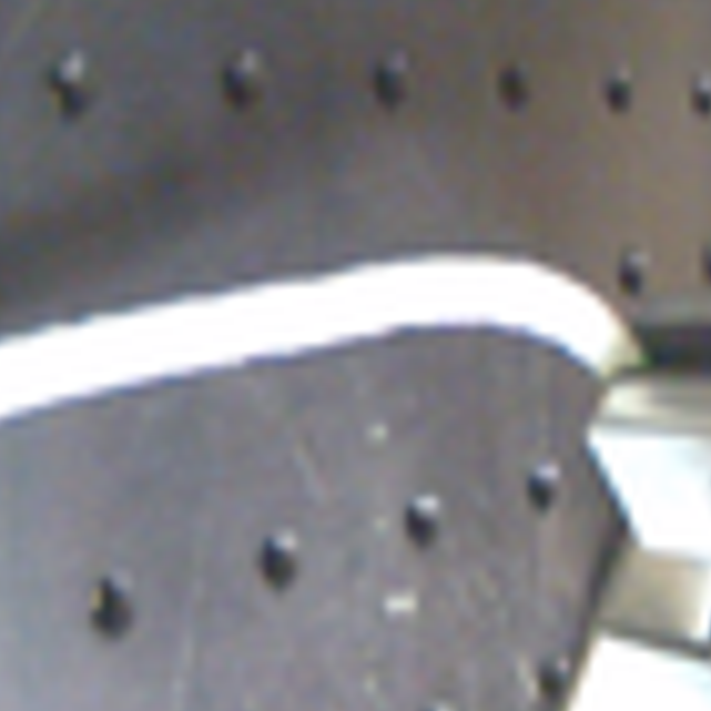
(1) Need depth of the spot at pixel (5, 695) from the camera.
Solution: The depth is 4.7 in.
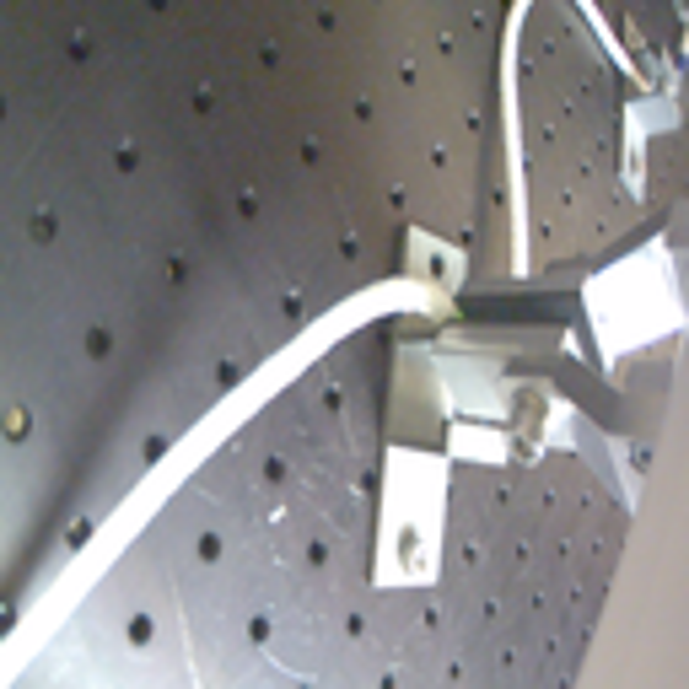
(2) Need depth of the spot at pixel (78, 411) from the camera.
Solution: The depth is 4.7 in.
